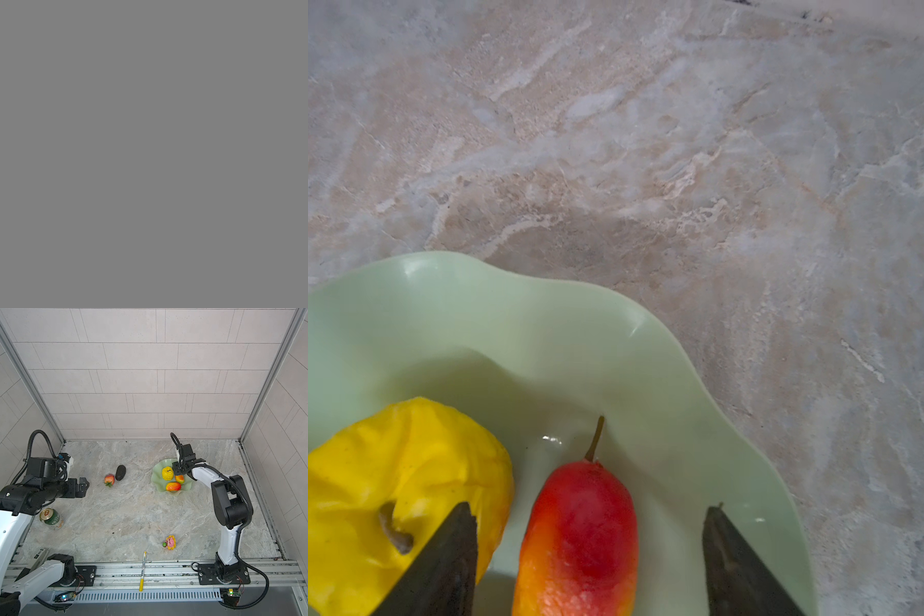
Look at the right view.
Give me the in-plane correction for aiming the gripper at the red-to-yellow mango seen at (x=579, y=532). Answer: Left 0.008 meters, then down 0.024 meters
Horizontal alignment with the fruit bowl seen at (x=445, y=329) requires moving which way, left or right? Answer: Left
Distance from the jaw tips to the fruit bowl seen at (x=445, y=329) along the approach axis? Answer: 0.054 meters
I need the approach-axis distance from the fingertips to the red-to-yellow mango seen at (x=579, y=532). Answer: 0.013 meters
